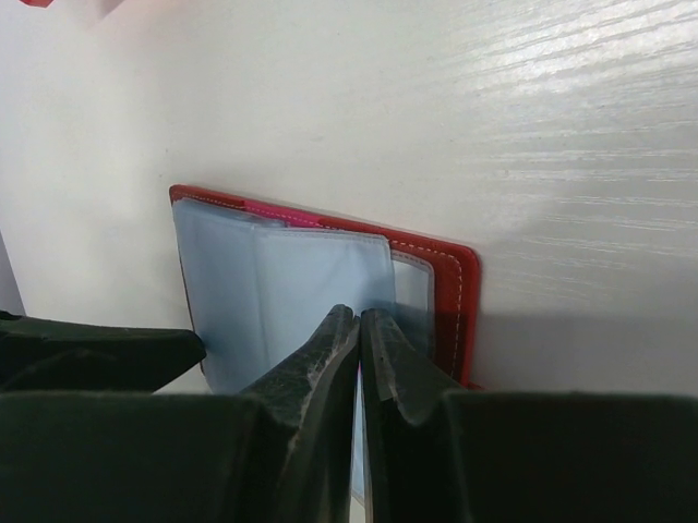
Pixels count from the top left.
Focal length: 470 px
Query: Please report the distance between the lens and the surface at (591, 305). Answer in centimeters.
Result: 10.8 centimetres
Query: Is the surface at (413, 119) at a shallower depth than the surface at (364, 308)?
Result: yes
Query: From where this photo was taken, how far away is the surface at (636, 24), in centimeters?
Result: 8.8 centimetres
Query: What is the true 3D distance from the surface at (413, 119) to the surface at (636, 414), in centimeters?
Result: 10.9 centimetres
